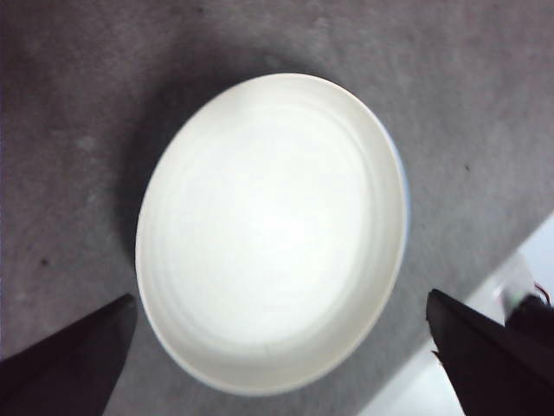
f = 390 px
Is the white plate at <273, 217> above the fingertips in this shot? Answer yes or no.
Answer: yes
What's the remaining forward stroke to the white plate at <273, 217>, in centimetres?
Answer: 14.7
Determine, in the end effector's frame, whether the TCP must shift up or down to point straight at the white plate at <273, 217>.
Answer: down
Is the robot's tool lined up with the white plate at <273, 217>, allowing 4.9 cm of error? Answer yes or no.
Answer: yes
